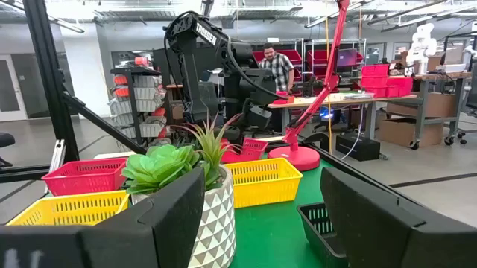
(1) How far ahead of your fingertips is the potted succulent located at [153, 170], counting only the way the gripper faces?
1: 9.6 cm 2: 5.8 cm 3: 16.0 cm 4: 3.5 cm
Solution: 3
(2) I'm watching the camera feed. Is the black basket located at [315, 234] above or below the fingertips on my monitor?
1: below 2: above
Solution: 1
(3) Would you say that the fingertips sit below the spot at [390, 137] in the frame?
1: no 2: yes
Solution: 2
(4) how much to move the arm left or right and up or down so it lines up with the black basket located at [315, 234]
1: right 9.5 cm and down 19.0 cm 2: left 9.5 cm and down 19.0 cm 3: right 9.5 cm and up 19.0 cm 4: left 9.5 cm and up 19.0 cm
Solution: 1
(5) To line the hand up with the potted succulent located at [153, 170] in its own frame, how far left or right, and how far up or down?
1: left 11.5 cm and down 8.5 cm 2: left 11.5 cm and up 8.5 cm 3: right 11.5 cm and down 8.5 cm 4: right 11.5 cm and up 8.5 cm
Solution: 1
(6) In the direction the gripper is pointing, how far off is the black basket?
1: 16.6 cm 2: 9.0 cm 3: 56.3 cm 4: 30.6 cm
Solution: 1
